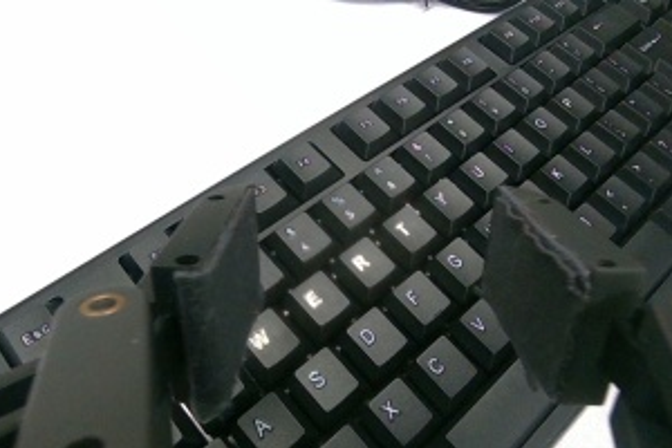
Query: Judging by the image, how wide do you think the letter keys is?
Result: Around 1.6 cm, I'd say.
